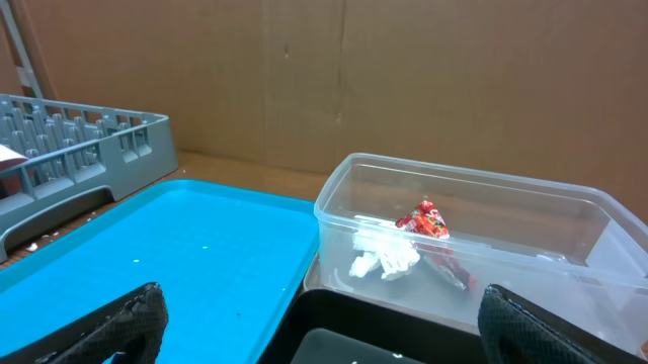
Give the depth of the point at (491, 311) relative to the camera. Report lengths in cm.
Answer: 8.8 cm
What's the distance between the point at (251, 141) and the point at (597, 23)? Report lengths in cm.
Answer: 58.7 cm
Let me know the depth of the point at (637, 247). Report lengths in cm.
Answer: 31.3 cm
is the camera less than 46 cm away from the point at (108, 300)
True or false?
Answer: true
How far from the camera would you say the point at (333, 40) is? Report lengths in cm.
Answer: 55.4 cm
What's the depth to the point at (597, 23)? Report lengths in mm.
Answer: 438 mm
